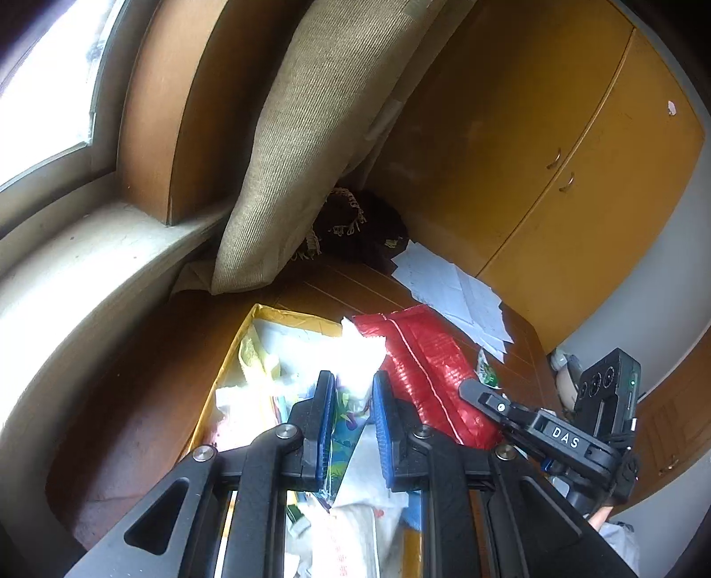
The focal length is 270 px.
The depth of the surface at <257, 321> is 284 mm.
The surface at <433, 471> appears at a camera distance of 61 mm.
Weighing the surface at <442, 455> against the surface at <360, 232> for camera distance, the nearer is the surface at <442, 455>.
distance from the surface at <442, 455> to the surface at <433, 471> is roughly 7 mm
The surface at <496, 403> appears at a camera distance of 176 mm.
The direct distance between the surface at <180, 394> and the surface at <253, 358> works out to 81 mm.
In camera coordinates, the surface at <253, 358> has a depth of 245 mm.
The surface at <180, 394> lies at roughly 205 mm from the camera.
